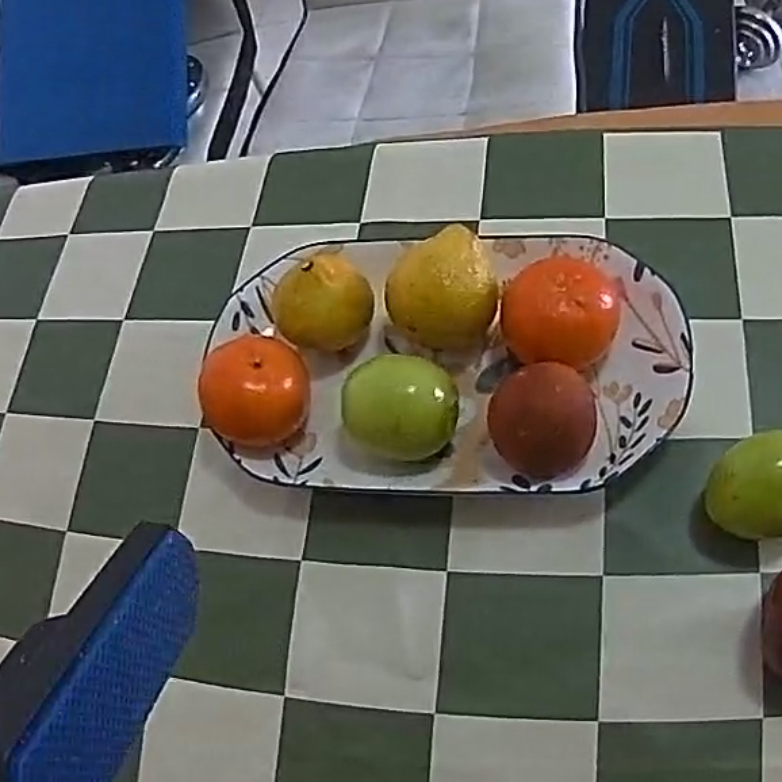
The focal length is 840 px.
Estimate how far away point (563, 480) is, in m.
0.405
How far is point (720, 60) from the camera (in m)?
1.436
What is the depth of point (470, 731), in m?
0.363
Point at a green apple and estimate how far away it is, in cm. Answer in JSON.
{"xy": [766, 482], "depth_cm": 37.3}
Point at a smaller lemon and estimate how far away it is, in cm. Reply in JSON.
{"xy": [322, 299], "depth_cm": 43.8}
